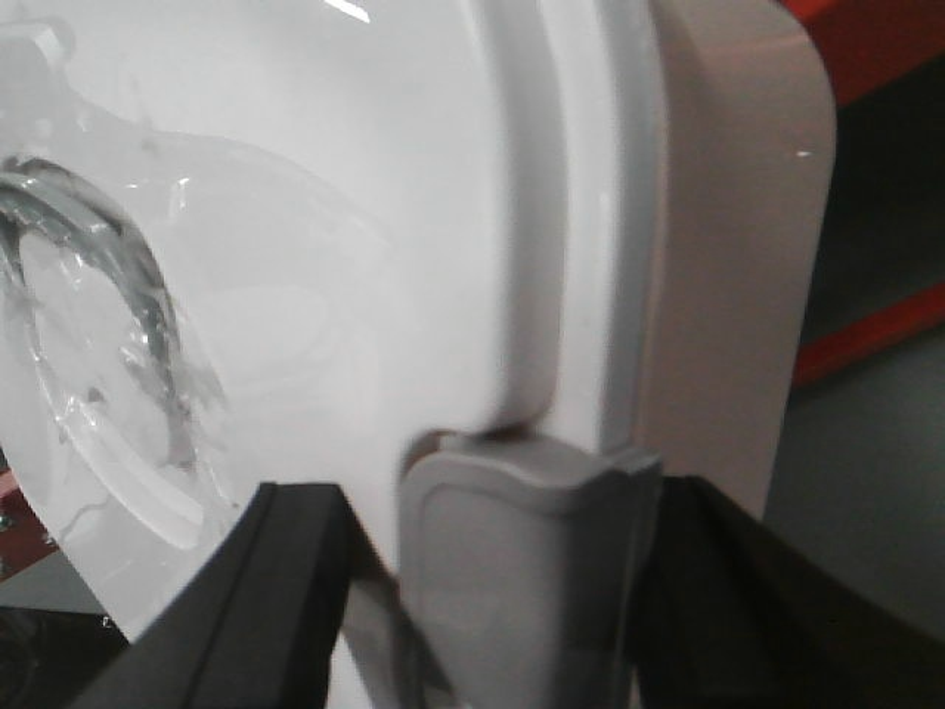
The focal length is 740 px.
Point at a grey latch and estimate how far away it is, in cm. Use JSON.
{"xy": [526, 532], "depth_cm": 8.3}
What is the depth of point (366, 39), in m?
0.084
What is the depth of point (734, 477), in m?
0.120
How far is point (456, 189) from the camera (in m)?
0.082
